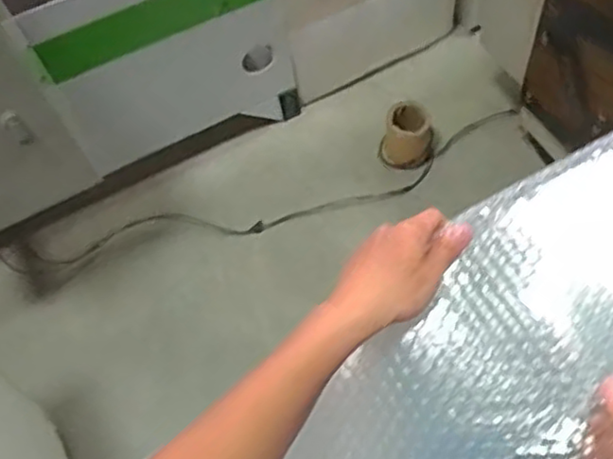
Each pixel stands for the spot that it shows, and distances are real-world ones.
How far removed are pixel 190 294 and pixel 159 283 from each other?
71 millimetres

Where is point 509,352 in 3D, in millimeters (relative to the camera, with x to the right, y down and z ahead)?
(148, 90, 491)

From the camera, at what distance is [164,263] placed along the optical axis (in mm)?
1544

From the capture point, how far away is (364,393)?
518mm

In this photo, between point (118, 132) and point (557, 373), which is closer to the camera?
point (557, 373)

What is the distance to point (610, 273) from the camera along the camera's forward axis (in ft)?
1.667

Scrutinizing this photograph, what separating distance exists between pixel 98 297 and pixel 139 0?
0.644 metres

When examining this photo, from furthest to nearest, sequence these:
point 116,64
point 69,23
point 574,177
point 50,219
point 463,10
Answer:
point 463,10 > point 50,219 > point 116,64 > point 69,23 > point 574,177

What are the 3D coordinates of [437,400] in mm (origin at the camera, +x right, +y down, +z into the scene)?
(96, 125, 498)

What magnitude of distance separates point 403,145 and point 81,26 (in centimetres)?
71.3

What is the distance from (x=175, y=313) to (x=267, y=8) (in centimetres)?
67.6

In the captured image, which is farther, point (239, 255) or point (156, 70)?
point (239, 255)

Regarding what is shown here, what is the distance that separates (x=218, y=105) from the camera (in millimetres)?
1521

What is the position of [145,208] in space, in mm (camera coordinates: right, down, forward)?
(-346, -49, 1541)

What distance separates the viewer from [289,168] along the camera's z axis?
1.601m

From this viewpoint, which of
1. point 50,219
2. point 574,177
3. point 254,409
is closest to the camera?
point 254,409

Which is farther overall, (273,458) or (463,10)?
(463,10)

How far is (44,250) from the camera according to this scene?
4.923 ft

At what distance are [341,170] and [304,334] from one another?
1153 mm

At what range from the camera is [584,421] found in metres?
0.466

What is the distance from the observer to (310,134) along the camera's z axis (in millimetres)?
1635

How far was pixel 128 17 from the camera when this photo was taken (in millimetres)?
1248

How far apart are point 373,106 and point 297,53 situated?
241 mm
